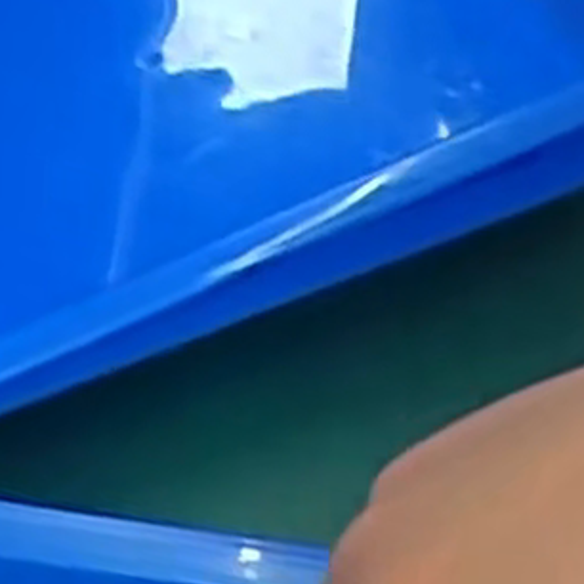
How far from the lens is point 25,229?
16.83 inches

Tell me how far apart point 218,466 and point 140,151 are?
14.7 centimetres

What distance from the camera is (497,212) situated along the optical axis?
1.031 ft

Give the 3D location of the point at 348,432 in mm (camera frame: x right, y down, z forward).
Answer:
(12, 30, 315)

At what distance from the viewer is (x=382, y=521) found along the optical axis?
19.9cm

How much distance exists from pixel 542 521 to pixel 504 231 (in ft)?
0.476

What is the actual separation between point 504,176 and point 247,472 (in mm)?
82

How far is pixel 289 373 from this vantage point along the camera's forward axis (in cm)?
30.9

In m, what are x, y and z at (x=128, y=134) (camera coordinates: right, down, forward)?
(-0.048, -0.046, 0.425)

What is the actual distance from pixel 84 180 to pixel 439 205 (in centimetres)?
15.3

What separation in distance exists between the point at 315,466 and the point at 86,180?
0.492 feet

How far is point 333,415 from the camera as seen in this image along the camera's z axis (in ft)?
1.028

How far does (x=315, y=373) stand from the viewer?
0.311 meters

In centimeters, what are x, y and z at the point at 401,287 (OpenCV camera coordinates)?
(2.4, -0.1, 31.4)

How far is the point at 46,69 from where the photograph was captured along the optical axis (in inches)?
16.18

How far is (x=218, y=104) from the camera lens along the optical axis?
419 millimetres

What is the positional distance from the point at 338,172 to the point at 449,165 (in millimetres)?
121

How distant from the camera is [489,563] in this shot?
6.99 inches
